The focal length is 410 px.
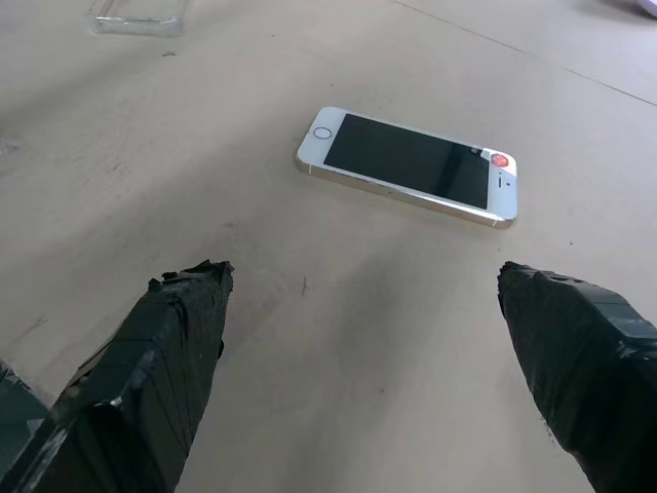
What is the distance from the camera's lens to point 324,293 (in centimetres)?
16.1

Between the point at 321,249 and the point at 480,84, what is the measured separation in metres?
0.174

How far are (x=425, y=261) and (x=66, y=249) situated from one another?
0.150 meters

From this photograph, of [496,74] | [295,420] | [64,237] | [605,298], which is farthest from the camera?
[496,74]

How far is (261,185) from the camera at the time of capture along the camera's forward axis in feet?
0.643

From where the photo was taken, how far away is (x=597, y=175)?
0.217 metres

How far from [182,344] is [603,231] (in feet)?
0.658

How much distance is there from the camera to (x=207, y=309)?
0.288 ft

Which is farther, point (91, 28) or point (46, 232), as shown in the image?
point (91, 28)

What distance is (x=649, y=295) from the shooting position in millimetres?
170

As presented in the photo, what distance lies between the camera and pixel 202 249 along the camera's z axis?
170 mm

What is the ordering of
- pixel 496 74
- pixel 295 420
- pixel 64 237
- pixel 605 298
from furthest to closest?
pixel 496 74 > pixel 64 237 > pixel 295 420 > pixel 605 298

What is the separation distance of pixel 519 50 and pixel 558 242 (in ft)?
0.619

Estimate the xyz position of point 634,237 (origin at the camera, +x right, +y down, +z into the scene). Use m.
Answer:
(0.149, -0.004, 0.191)

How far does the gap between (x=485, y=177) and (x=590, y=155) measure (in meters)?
0.076

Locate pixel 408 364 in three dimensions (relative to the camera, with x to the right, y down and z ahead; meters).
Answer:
(0.030, 0.042, 0.145)

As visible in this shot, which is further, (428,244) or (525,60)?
(525,60)

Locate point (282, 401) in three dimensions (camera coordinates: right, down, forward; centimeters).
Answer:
(-1.3, 5.1, 13.3)

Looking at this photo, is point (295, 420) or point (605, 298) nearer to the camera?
point (605, 298)

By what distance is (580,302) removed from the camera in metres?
0.071

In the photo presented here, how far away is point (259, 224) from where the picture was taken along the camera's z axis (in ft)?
0.593

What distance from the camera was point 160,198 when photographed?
18.6cm

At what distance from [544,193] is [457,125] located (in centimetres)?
6.2
